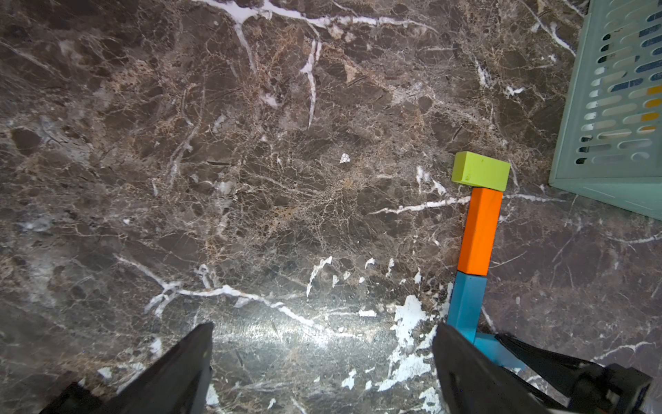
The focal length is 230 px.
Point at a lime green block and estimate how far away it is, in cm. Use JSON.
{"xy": [481, 176], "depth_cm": 24.7}
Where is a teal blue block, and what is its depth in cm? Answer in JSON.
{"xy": [467, 303], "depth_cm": 25.6}
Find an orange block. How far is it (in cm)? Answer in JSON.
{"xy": [480, 232], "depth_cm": 25.3}
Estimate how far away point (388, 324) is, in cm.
25.1
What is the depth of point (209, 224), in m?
0.20
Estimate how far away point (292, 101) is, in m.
0.21
